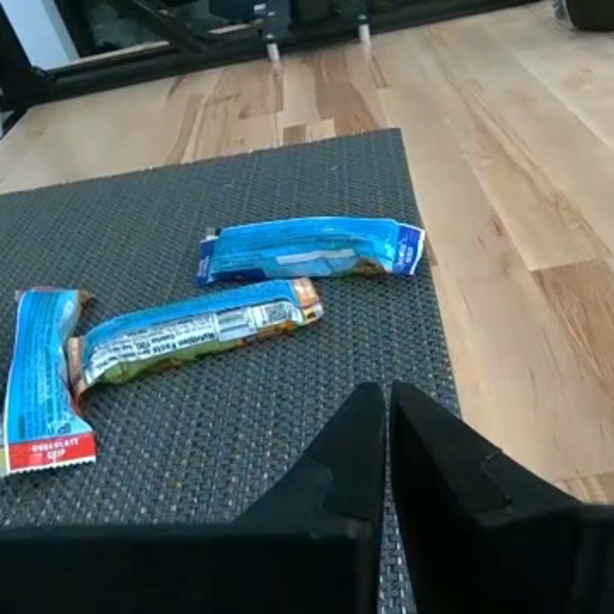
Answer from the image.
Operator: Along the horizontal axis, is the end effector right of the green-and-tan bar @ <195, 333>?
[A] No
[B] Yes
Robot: B
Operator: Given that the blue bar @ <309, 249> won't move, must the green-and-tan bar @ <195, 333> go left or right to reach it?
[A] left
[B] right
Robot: B
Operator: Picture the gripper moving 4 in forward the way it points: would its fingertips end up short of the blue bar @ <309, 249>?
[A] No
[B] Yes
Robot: B
